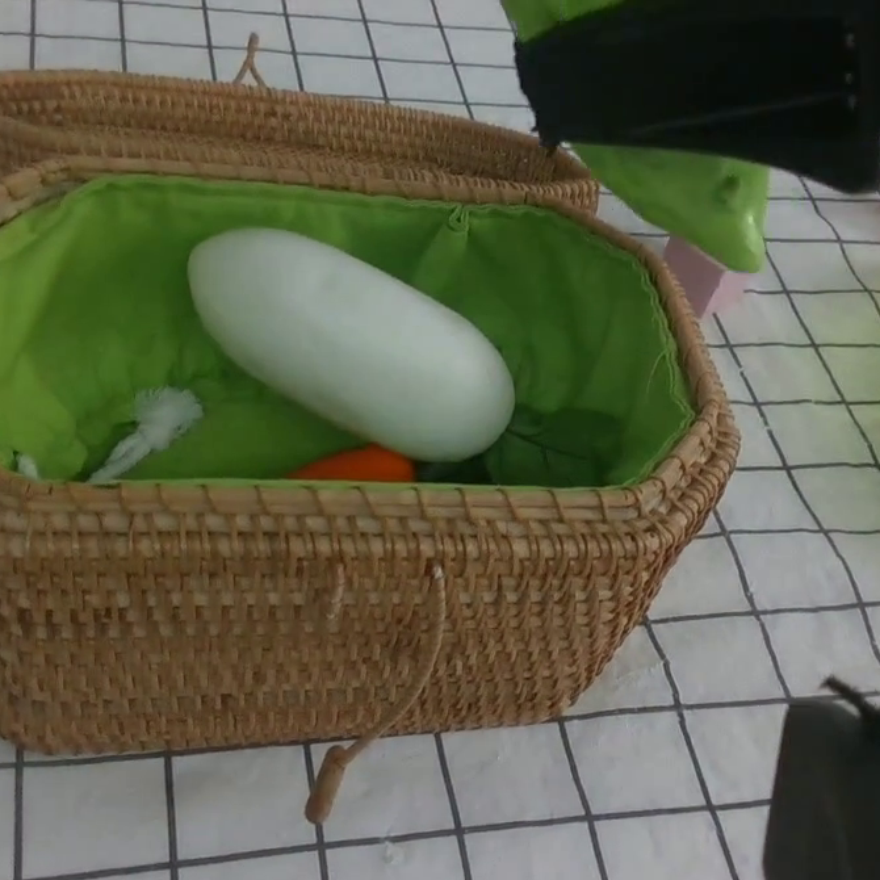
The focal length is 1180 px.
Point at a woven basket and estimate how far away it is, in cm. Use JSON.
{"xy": [149, 615], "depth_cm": 34.4}
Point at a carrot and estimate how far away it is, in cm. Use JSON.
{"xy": [353, 461], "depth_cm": 44.1}
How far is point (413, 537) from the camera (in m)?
0.342
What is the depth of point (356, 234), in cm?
43.4
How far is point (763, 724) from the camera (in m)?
0.467
